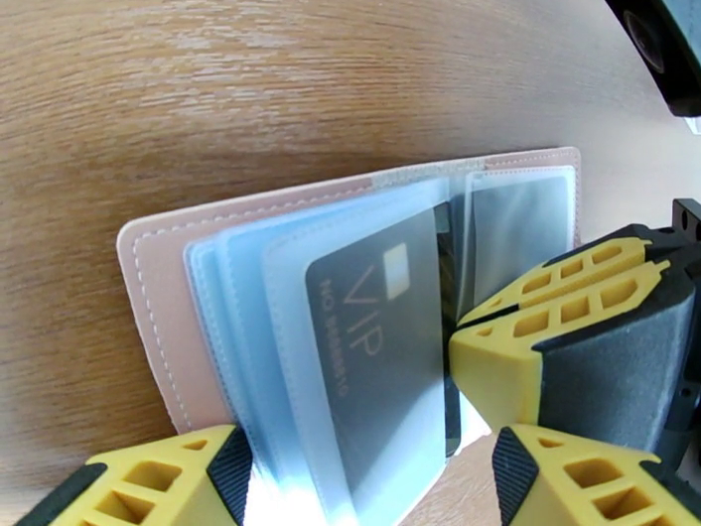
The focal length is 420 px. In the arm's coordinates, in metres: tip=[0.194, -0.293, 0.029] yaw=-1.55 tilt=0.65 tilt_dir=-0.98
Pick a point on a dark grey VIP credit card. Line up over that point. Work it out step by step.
Dark grey VIP credit card: at (373, 290)
Spot straight below the gripper: (372, 428)
Offset right in the picture ≈ 0.001 m
Offset up in the picture ≈ 0.036 m
Picture right, in the arm's axes = (cos(yaw), sin(yaw)) = (cos(-1.55), sin(-1.55)) = (0.021, -1.000)
Picture up, in the arm's axes = (-sin(yaw), cos(yaw)) = (1.000, 0.021)
Move = offset right × picture right + offset up × picture up = 0.001 × (0.021, -1.000) + 0.036 × (1.000, 0.021) = (0.036, 0.000) m
Target = tip + move = (0.194, -0.293) + (0.036, 0.000) = (0.230, -0.293) m
Length of the move = √(0.036² + 0.000²) = 0.036 m
Lined up before moving (within 0.02 m)? 0.036 ≥ 0.02, so no
